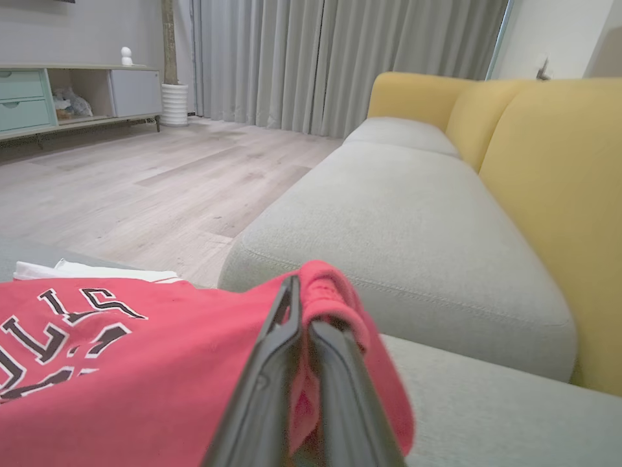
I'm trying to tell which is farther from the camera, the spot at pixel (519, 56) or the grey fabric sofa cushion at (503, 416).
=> the spot at pixel (519, 56)
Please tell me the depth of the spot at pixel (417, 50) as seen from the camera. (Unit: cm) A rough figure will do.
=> about 306 cm
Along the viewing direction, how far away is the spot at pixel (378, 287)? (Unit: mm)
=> about 466 mm
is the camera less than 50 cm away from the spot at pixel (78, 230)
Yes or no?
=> no
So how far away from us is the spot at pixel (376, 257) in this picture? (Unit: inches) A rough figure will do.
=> about 20 in
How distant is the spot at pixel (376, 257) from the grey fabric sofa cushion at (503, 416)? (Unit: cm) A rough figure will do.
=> about 28 cm
